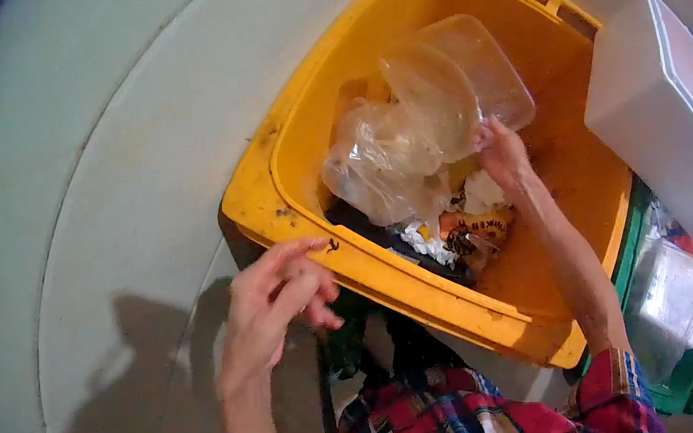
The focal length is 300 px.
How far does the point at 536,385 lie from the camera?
1.087m

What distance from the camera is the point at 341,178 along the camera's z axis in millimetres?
613

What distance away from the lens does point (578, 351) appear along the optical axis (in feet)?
1.019

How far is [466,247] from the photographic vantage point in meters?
0.768

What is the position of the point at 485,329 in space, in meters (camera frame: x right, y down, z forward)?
(0.175, 0.144, 0.331)

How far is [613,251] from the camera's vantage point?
32.9cm

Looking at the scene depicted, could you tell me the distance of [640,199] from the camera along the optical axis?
0.337 metres

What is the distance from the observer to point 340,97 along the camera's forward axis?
1.753ft

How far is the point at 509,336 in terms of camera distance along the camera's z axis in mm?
328

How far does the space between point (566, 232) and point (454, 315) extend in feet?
0.603

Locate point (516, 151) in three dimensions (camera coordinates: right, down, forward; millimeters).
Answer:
(234, -97, 364)

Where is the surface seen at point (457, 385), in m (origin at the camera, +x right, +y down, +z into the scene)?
(0.177, 0.279, 0.413)

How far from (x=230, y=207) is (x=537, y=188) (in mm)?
413

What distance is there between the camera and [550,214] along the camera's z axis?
1.063 feet
